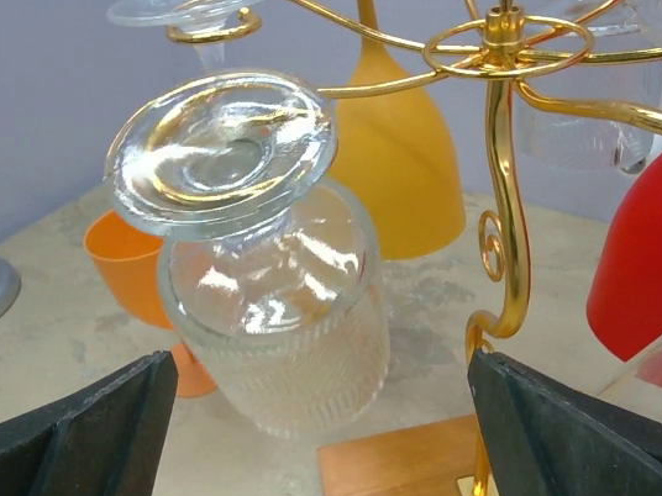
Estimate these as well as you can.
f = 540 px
[request] Answer this for the image: point column 130, row 64 closer to the camera than point column 416, row 225? Write 1 for yes and 0 for no.
[reply] 0
[request] Distance of point column 540, row 239 from camera < 0.9 m? Write 1 for yes and 0 for no.
[reply] 1
[request] How far off is point column 621, row 436 from whoever took this picture?
[reply] 0.079 m.
